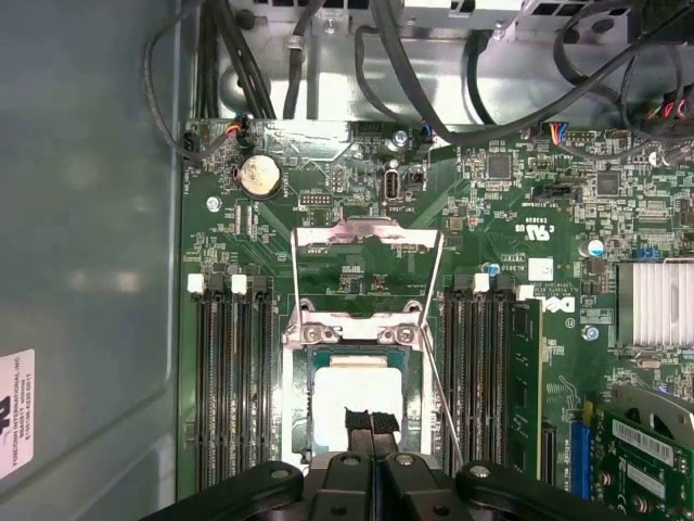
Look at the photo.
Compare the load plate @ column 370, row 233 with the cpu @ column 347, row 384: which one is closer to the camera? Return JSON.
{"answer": "load plate"}
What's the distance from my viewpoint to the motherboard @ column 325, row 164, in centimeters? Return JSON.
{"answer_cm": 22}
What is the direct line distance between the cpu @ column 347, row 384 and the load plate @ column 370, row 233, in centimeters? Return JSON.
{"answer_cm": 8}
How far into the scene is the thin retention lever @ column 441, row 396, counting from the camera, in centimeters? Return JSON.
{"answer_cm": 22}
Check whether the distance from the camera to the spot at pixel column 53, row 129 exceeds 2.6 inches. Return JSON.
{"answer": true}
